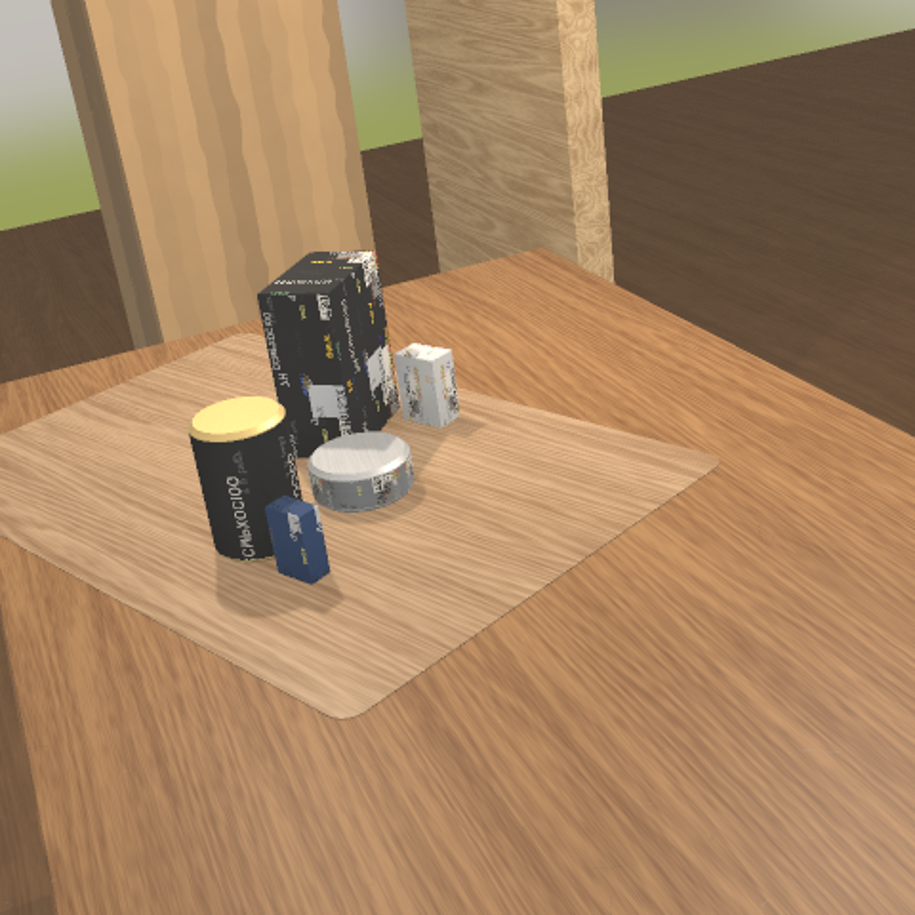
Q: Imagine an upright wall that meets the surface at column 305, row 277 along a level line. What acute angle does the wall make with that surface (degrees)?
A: 90 degrees
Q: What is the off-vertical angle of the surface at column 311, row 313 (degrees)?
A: 0 degrees
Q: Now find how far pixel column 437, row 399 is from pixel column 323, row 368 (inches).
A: 4.5 inches
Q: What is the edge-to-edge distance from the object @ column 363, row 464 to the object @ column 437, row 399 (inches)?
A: 3.1 inches
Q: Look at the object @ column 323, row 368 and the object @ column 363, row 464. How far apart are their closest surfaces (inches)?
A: 0.6 inches
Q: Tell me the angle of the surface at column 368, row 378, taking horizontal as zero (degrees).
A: 90 degrees
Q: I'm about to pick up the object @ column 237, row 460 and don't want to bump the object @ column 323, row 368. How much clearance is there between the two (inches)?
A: 4.1 inches
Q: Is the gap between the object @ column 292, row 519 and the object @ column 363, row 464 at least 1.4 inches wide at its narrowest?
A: yes
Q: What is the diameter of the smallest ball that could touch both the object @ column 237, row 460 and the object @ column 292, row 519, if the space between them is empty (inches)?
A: 0.5 inches
